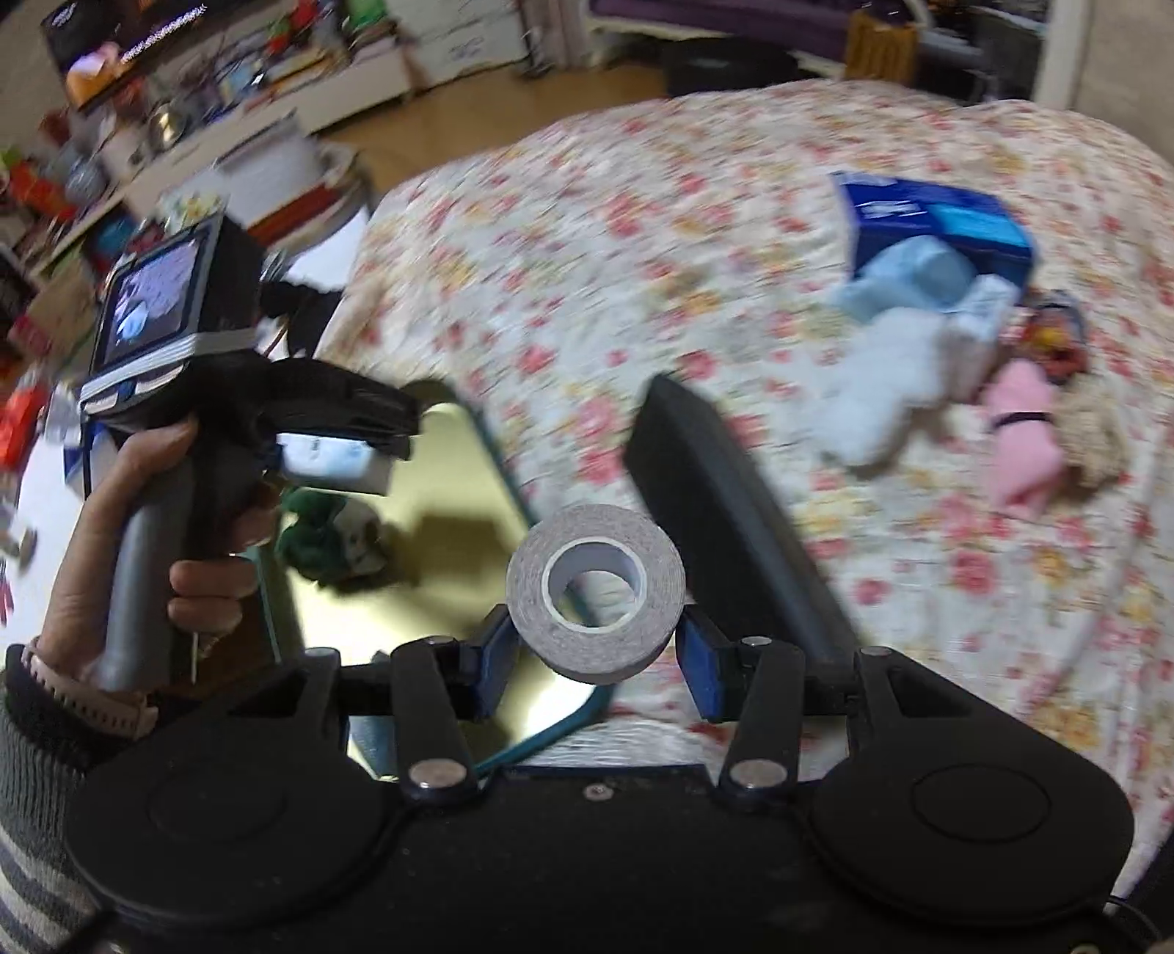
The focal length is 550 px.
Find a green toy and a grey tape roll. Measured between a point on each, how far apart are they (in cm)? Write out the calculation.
Green toy: at (332, 541), depth ~ 32.8 cm
Grey tape roll: at (585, 538), depth ~ 12.9 cm
Gap across the image ~ 17.5 cm
Depth gap = 32.8 - 12.9 = 19.9 cm
Distance = sqrt(gap across the image**2 + depth gap**2) = sqrt(17.5**2 + 19.9**2) = 26.5 cm
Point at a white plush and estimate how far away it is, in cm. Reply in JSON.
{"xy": [894, 369], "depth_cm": 25.3}
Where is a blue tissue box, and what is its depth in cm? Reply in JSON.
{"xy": [886, 210], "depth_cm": 30.5}
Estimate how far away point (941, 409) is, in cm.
27.5
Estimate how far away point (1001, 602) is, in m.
0.213
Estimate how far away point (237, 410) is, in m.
0.174
